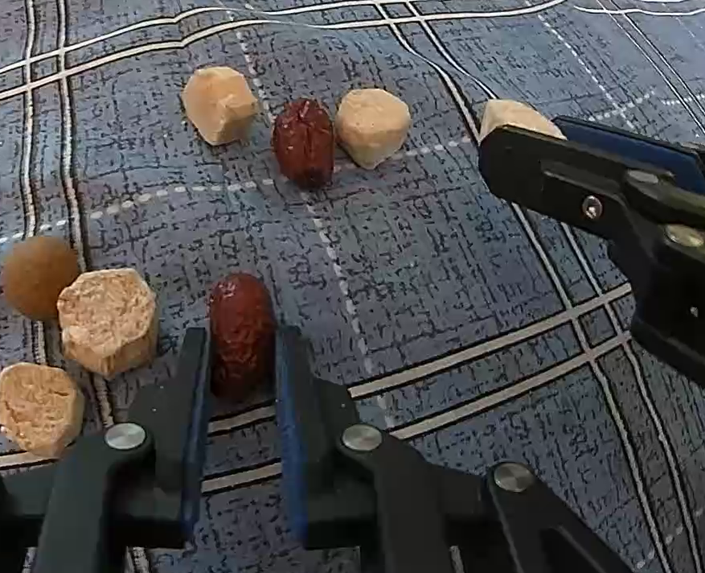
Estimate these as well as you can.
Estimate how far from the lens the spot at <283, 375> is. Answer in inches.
3.9 in
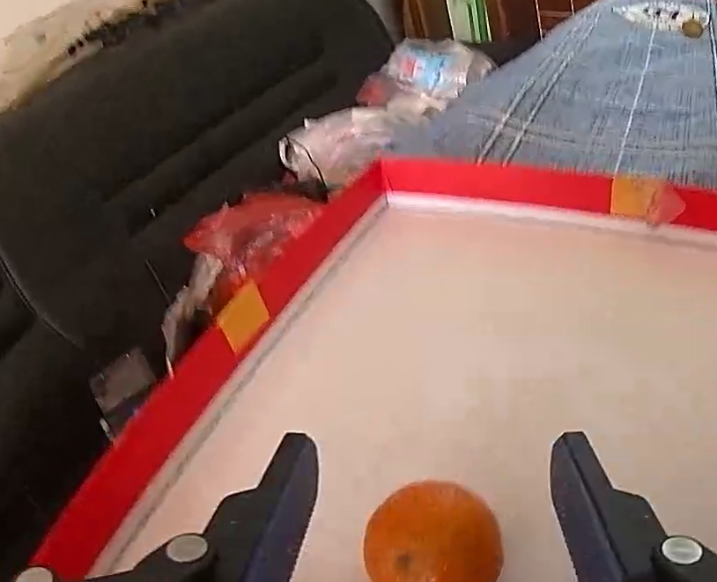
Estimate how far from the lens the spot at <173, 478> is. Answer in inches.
7.2 in
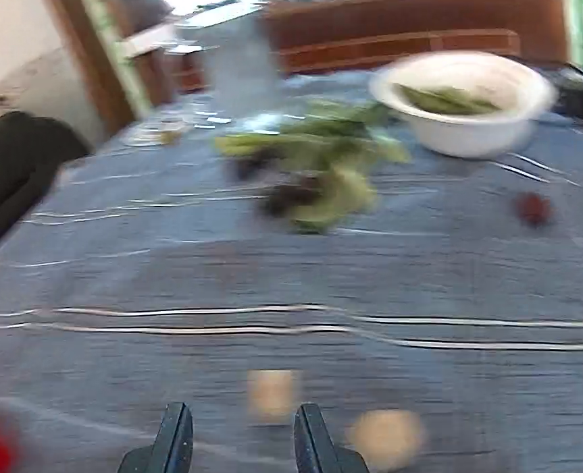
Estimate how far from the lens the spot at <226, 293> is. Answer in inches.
10.0 in
